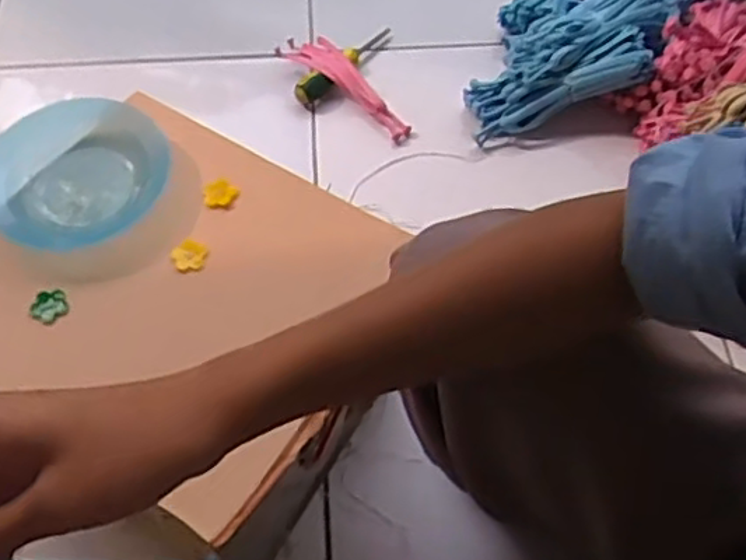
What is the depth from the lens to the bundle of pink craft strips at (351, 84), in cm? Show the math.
Edges: (289, 38), (411, 130)
True size across the line of sight: about 18.0 cm
Size in pixels = sqrt((411 - 289)^2 + (130 - 38)^2) = 153 px
Focal length: about 830 px
Depth = focal length * true size / size in pixels = 830 * 18.0 / 153 = 97.6 cm
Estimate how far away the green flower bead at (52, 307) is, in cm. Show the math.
Edges: (28, 309), (70, 309)
True size across the line of sight: about 2.7 cm
Size in pixels = 70 - 28 = 42 px
Depth = focal length * true size / size in pixels = 830 * 2.7 / 42 = 53.4 cm
